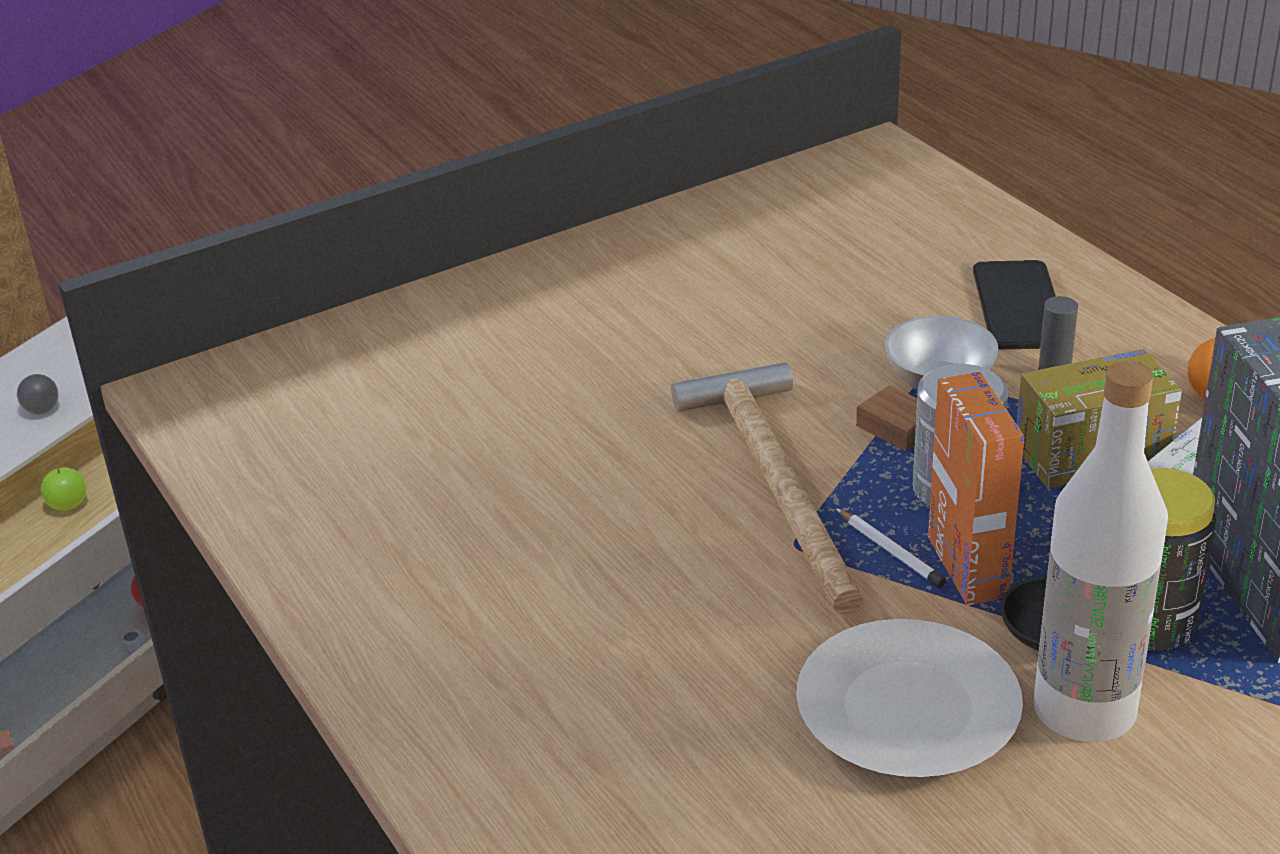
Before I do anything, I need to know how wide the plate at <909, 697> is. (in feet) Number only.
Answer:
0.5
The bottle at <1103, 574> is how far from the cylinder at <1058, 332> in feet? Number only.
Answer:
1.5
i wonder if the bottle at <1103, 574> is wider than 0.6 ft
Answer:
No.
Please give distance of the plate at <909, 697> from the phone at <1014, 300>. (in feet) Number only.
Answer:
1.9
